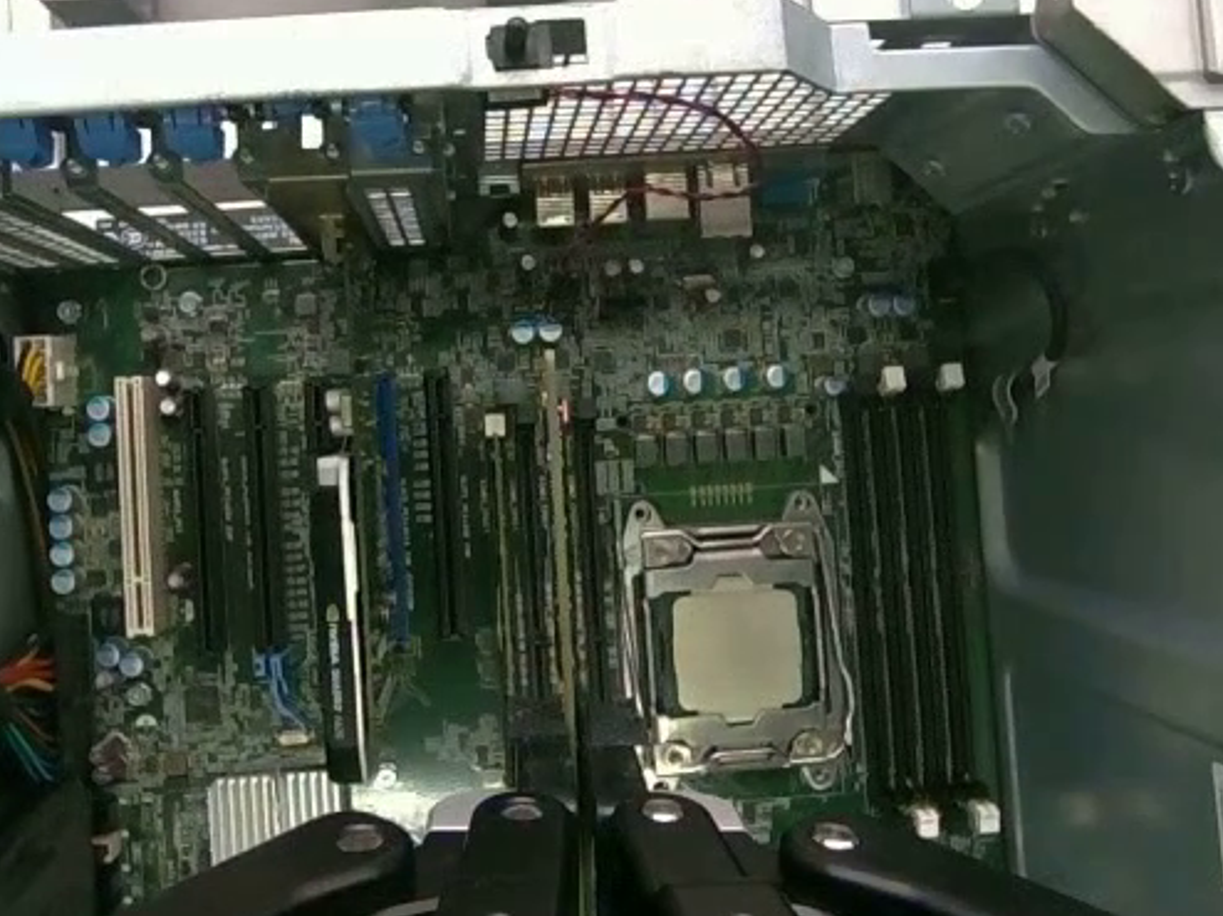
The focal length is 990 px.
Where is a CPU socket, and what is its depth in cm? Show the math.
Location: (738, 652)
Edge pixels: (726, 526), (746, 765)
Apparent size = sqrt((746 - 726)^2 + (765 - 526)^2) = 240 px
Actual size: about 8.1 cm
Depth = focal length * actual size / apparent size = 990 * 8.1 / 240 = 33.4 cm
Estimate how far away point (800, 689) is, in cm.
33.1
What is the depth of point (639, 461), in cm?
33.6
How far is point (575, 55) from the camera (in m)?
0.20
